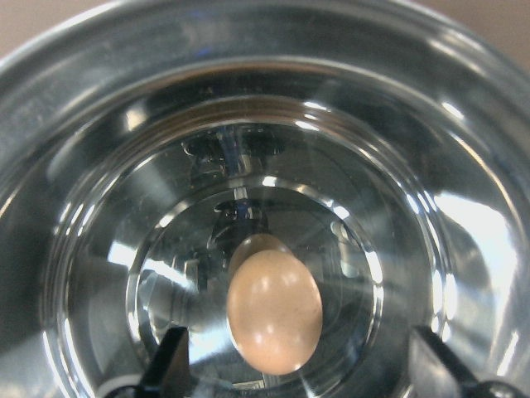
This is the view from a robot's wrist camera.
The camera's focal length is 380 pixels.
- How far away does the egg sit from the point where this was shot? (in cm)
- Seen from the camera, the egg lies at a depth of 16.0 centimetres.
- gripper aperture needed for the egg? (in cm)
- The real width of the egg is roughly 4.1 centimetres.
